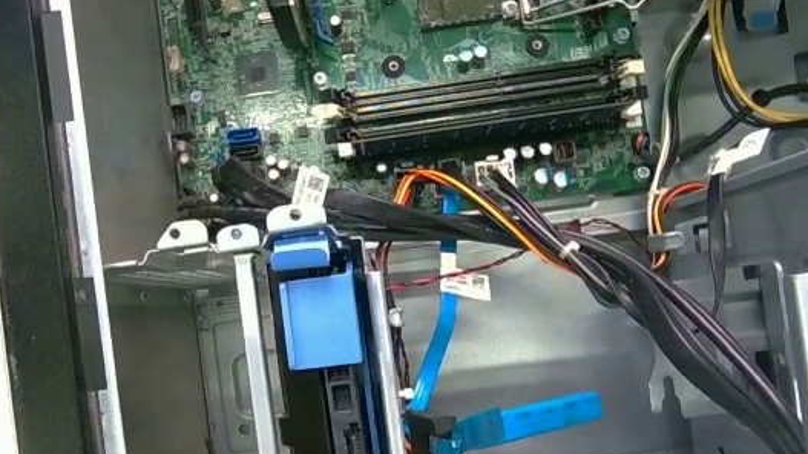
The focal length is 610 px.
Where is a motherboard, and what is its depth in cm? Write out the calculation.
Position in the image: (361, 51)
Edge pixels: (165, 62), (640, 59)
Apparent size = √((640 − 165)² + (62 − 59)²) = 475 px
Actual size ≈ 24.1 cm
Depth = focal length × actual size / apparent size = 610 × 24.1 / 475 = 30.9 cm
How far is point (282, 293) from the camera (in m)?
0.175
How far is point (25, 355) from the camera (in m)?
0.164
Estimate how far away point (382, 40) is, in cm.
31.7
